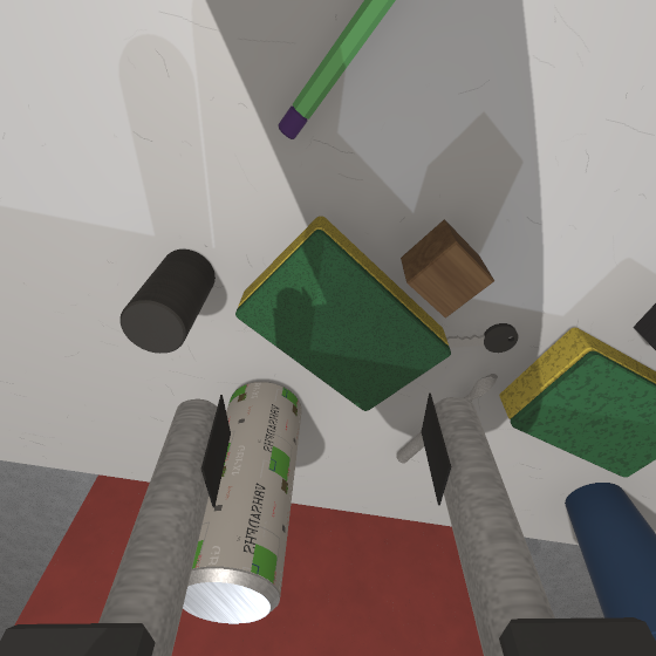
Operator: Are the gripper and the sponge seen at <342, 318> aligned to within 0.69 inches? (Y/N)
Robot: N
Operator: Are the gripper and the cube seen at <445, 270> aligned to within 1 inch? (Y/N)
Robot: N
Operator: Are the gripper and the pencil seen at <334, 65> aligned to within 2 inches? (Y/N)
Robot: N
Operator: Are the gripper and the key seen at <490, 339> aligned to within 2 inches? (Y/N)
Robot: N
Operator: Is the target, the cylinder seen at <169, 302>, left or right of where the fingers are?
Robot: left
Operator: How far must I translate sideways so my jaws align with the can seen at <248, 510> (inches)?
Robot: 1.6 left
